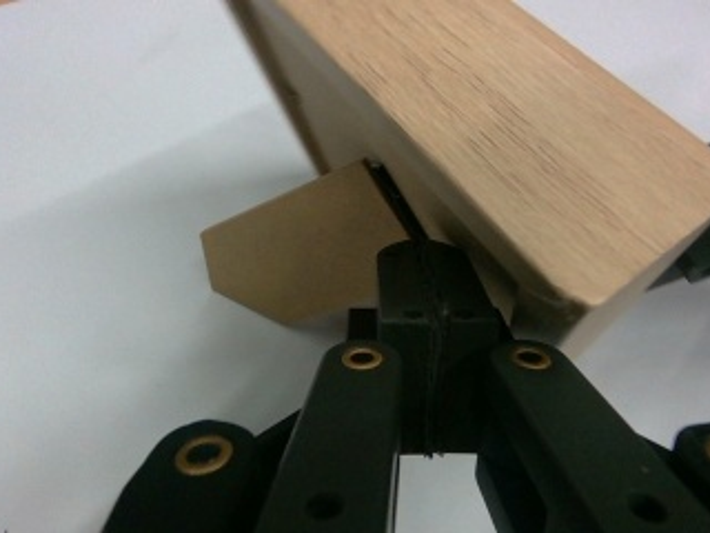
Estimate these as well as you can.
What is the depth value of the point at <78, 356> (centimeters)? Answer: About 15.6 cm from the camera.
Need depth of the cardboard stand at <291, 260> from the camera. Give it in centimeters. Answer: Looks like 14.0 cm.
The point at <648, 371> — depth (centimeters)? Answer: 17.4 cm or so.
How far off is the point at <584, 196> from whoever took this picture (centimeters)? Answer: Looks like 5.3 cm.
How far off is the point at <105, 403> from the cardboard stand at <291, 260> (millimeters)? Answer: It comes to 72 mm.
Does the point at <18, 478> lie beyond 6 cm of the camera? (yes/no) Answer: Yes
